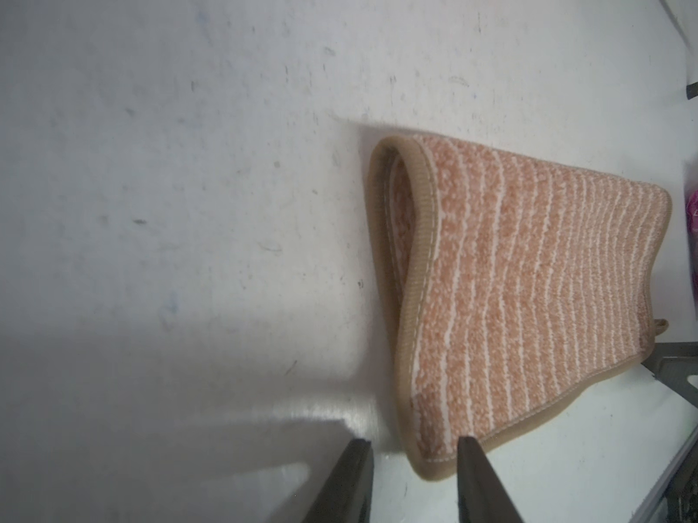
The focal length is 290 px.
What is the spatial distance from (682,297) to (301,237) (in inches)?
16.68

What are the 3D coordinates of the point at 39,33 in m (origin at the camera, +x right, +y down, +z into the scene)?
(-0.063, -0.044, 0.068)

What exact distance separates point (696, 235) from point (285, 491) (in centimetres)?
47.3

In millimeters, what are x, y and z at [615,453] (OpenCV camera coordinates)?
(197, 133, 195)

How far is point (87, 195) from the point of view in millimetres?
70

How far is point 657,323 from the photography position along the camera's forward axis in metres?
0.21

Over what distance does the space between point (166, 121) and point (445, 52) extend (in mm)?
116

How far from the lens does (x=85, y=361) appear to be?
6.8 cm

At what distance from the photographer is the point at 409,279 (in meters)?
0.10

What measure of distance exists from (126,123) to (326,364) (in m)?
0.08

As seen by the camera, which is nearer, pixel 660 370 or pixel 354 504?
pixel 354 504

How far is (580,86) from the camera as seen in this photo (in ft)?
0.62

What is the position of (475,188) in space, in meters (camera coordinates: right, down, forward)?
(0.049, -0.026, 0.109)

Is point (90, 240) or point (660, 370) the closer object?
point (90, 240)

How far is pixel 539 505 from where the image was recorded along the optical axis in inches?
5.74

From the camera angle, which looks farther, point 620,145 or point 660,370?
point 620,145

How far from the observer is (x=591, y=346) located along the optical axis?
0.535ft

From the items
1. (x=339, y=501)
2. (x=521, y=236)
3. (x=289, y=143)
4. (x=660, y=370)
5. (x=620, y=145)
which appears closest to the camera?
(x=339, y=501)

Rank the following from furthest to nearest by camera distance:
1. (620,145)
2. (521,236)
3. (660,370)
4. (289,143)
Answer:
(620,145)
(660,370)
(521,236)
(289,143)

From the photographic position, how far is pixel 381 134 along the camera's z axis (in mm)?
108

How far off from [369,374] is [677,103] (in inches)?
18.99

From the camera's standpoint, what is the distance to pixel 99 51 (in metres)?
0.07

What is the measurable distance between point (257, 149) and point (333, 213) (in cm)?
2.8
